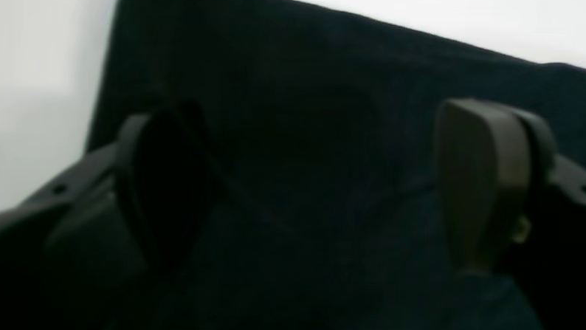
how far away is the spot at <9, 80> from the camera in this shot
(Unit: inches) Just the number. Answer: 5.2
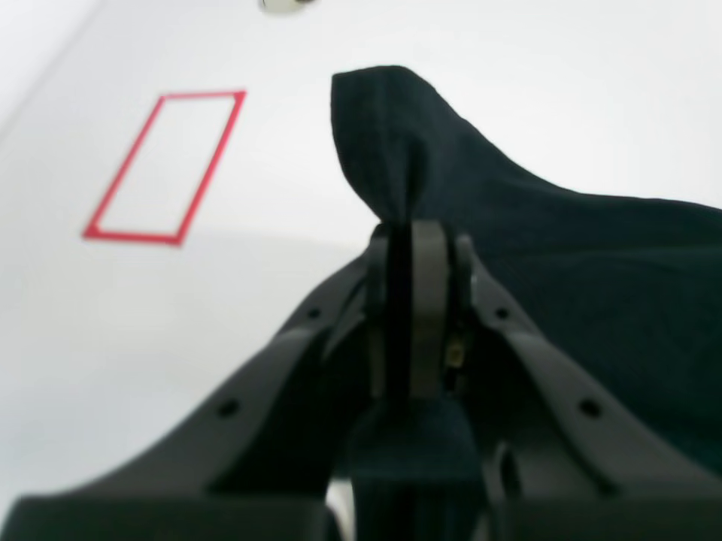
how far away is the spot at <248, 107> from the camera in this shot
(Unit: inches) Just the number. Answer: 14.3
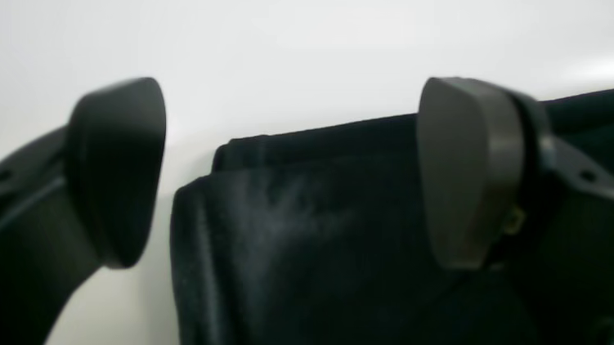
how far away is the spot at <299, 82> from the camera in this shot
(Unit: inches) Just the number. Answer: 8.2
